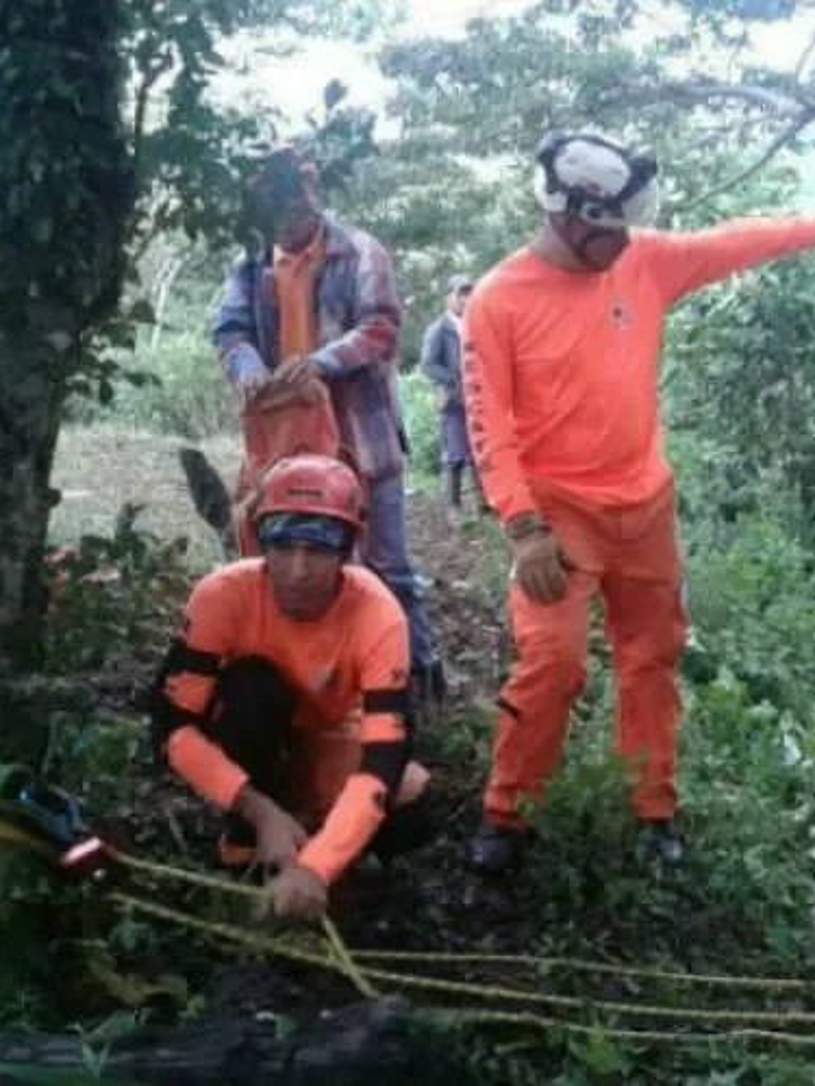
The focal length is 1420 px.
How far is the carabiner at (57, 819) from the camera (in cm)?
258.5
